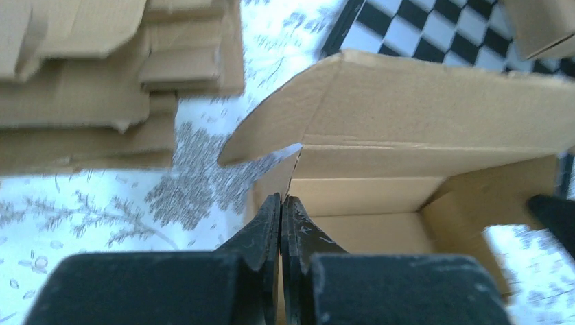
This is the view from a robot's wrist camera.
Input: Which one is more in the foreground, the spot at pixel (x=365, y=70) or the spot at pixel (x=68, y=141)?
a. the spot at pixel (x=68, y=141)
b. the spot at pixel (x=365, y=70)
Output: b
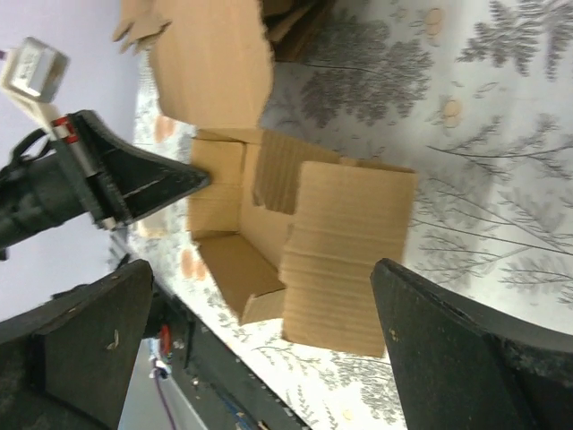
Input: Which one is more in the foreground, the spot at pixel (x=88, y=57) or the spot at pixel (x=353, y=146)?
a. the spot at pixel (x=353, y=146)
b. the spot at pixel (x=88, y=57)
Output: a
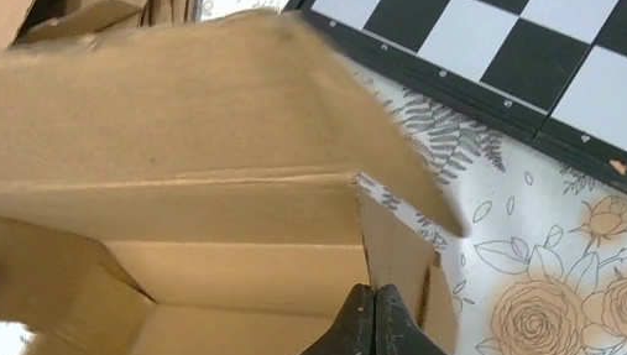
Input: Which one is more in the foreground, the spot at pixel (x=419, y=51) or the spot at pixel (x=610, y=163)?
a. the spot at pixel (x=419, y=51)
b. the spot at pixel (x=610, y=163)
Output: b
